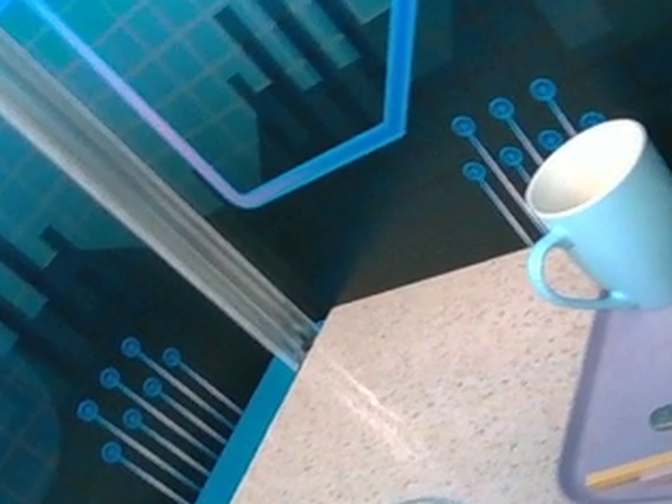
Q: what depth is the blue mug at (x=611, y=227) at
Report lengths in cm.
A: About 48.0 cm from the camera.
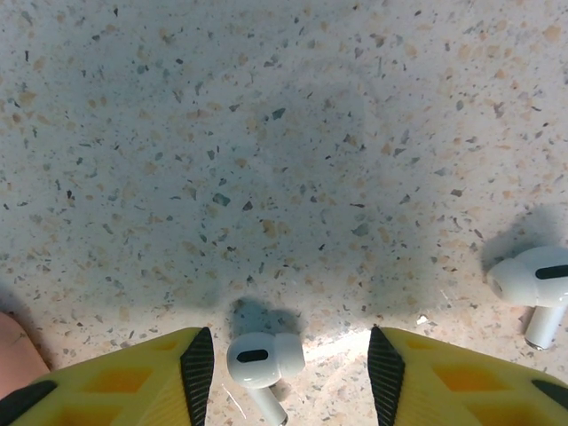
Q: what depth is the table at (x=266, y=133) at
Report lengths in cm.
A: About 9.3 cm from the camera.
